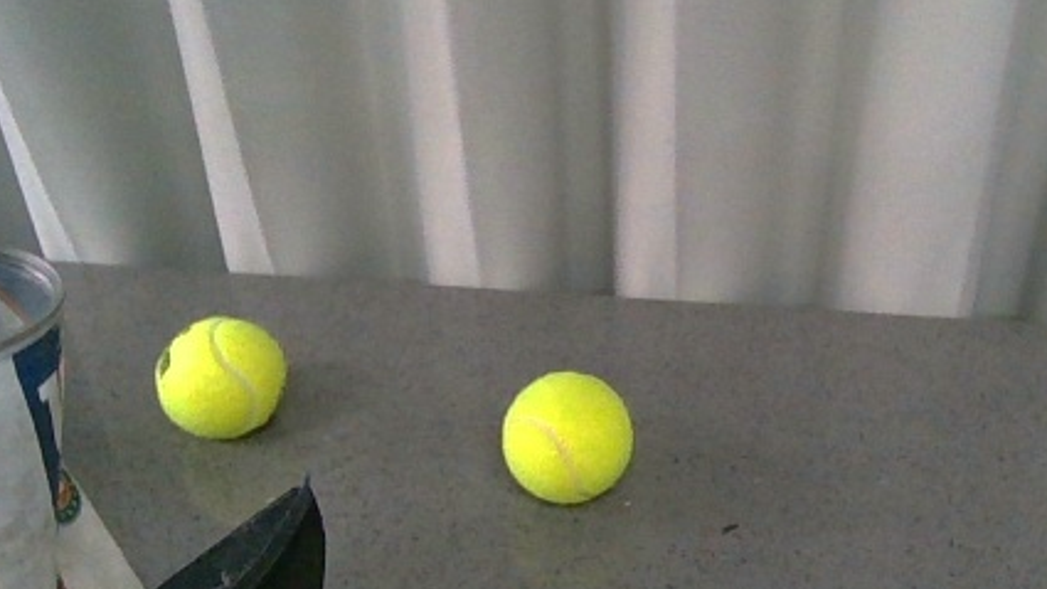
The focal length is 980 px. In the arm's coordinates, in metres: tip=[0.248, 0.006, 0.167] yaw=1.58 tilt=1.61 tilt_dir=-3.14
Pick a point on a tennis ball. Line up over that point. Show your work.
Tennis ball: at (567, 425)
Going straight down, the gripper lands: below the picture
Error right in the picture ≈ -0.049 m
Error up in the picture ≈ 0.334 m
Picture right, in the arm's axes = (cos(yaw), sin(yaw)) = (cos(1.58), sin(1.58)) = (-0.009, 1.000)
Picture up, in the arm's axes = (-sin(yaw), cos(yaw)) = (-1.000, -0.009)
Move = error right * picture right + error up * picture up = -0.049 * (-0.009, 1.000) + 0.334 * (-1.000, -0.009) = (-0.334, -0.052) m
Target = tip + move = (0.248, 0.006) + (-0.334, -0.052) = (-0.086, -0.046) m
Length of the move = sqrt((-0.334)^2 + (-0.052)^2) = 0.338 m
Lined up before the move (within 0.02 m)? 0.338 >= 0.02, so no
